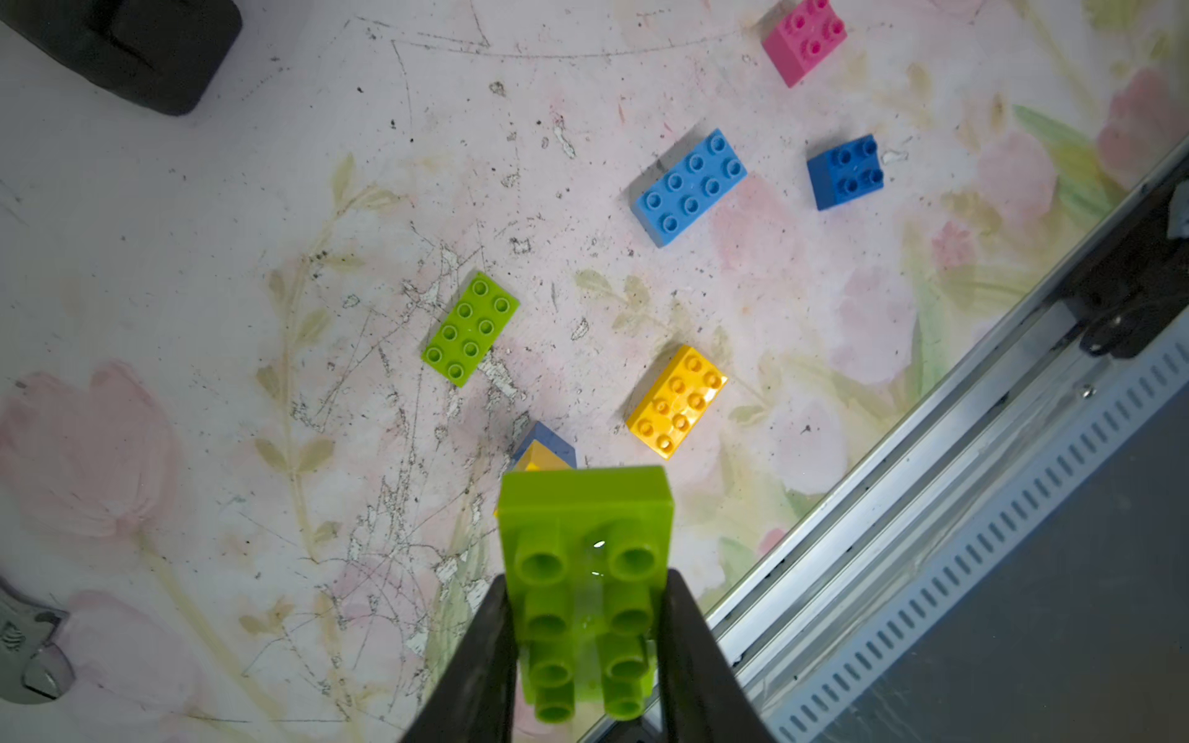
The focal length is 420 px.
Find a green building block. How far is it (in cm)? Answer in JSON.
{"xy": [584, 522], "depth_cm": 7.5}
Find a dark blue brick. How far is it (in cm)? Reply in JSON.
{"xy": [844, 171], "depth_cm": 25.4}
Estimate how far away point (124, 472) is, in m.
0.266
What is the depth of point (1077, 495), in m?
0.308
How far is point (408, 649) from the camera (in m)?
0.293
